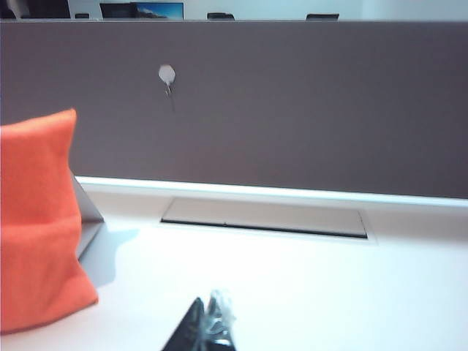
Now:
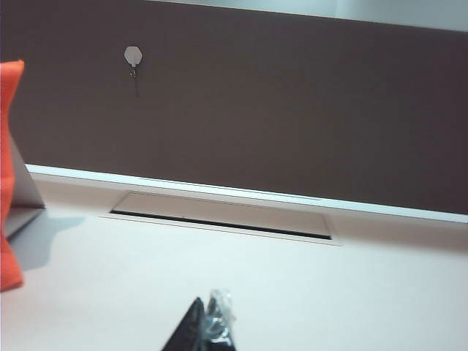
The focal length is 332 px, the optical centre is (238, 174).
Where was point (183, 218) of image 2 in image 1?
[224, 223]
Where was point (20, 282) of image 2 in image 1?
[96, 299]
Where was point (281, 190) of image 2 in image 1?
[316, 187]
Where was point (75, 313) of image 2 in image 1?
[143, 326]
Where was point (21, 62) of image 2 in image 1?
[73, 111]
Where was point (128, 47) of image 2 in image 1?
[162, 67]
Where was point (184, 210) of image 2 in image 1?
[225, 215]
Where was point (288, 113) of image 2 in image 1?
[319, 115]
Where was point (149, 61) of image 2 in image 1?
[182, 78]
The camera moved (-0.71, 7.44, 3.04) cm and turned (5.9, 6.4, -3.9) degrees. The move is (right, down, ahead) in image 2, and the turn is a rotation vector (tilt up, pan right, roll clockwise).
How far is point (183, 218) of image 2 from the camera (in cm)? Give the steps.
Same point in image 1: (224, 223)
Lens distortion: small
With the camera's turn undone = (224, 223) rotated by (-5.9, -6.4, 3.9) degrees = (181, 257)
Shift in y = 257 - 218 = 39 px
Pixels from centre = 257 - 174 = 83 px
Depth = (focal length * move down - pixels from centre * move ahead) / shift = (332 * 7.44 - 83 * 3.04) / 39 = (2470.08 - 252.32) / 39 = 2217.76 / 39 = 56.9 cm
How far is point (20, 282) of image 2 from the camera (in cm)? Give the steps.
Same point in image 1: (96, 299)
Lens distortion: small
With the camera's turn undone = (96, 299) rotated by (-5.9, -6.4, 3.9) degrees = (31, 336)
Shift in y = 336 - 282 = 54 px
Pixels from centre = 336 - 174 = 162 px
Depth = (focal length * move down - pixels from centre * move ahead) / shift = (332 * 7.44 - 162 * 3.04) / 54 = (2470.08 - 492.48) / 54 = 1977.6 / 54 = 36.6 cm
